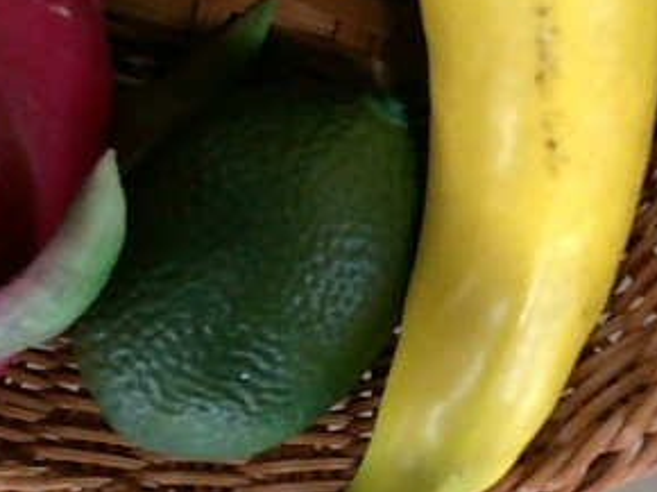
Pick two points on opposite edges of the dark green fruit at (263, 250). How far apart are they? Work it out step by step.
Real size: about 8.0 cm
Opposite edges: (182, 458), (327, 88)
Size in the image = sqrt((327 - 182)^2 + (458 - 88)^2) = 397 px
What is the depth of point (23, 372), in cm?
21.0
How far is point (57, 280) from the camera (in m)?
0.139
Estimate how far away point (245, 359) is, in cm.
16.4
